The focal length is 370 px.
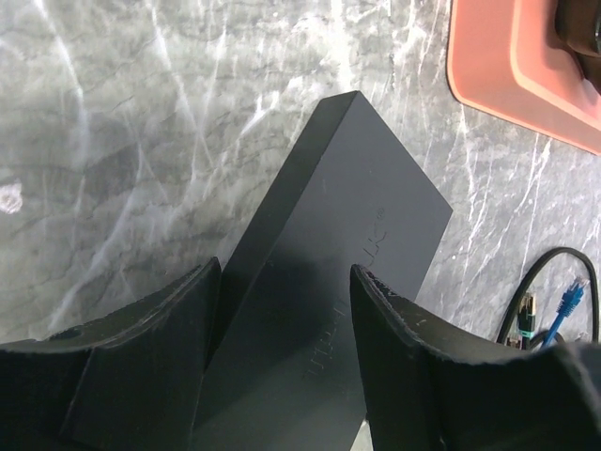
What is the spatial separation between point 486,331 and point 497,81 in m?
0.203

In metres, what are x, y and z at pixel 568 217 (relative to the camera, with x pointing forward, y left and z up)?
(0.406, -0.301, 0.012)

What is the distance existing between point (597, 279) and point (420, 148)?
44.7cm

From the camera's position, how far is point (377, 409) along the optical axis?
9.7 centimetres

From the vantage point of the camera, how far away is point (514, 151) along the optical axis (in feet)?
1.009

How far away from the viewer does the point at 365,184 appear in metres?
0.164

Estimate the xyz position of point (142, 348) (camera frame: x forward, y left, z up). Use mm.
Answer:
(77, 33, -25)

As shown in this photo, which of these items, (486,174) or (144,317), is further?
(486,174)

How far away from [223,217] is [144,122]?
47 millimetres

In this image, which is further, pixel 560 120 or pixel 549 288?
pixel 549 288

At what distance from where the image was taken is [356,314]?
0.132 metres

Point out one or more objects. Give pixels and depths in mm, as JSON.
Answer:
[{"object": "flat matte-black switch box", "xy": [346, 188], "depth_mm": 158}, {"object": "blue plug", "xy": [563, 305], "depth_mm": 372}]

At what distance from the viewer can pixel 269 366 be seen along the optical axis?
0.471 ft

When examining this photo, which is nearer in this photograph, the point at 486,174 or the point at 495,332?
the point at 486,174

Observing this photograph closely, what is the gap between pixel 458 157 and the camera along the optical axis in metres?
0.256

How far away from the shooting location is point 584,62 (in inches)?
12.26

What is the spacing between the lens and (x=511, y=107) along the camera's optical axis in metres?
0.265
